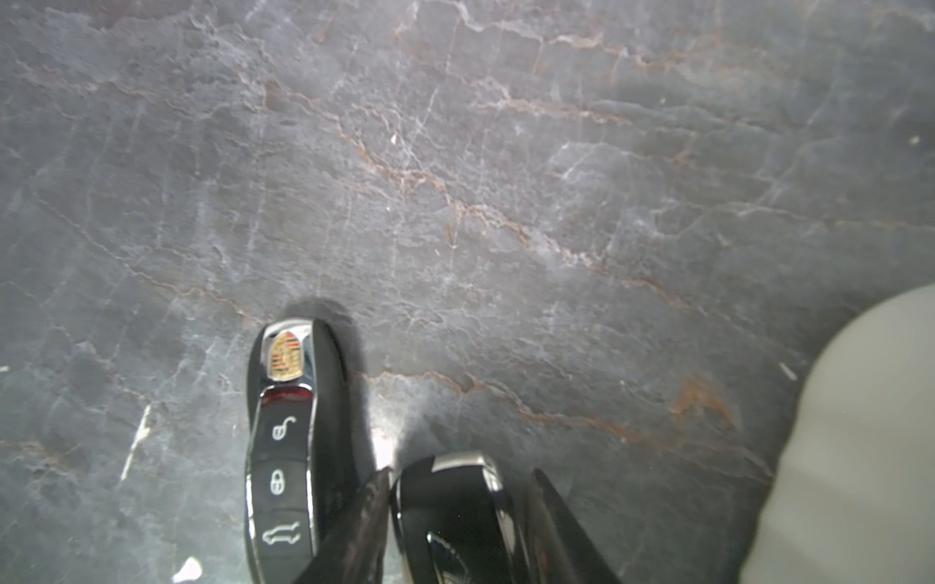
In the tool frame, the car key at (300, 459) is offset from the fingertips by 43 mm to the left, 10 mm up and 3 mm back.
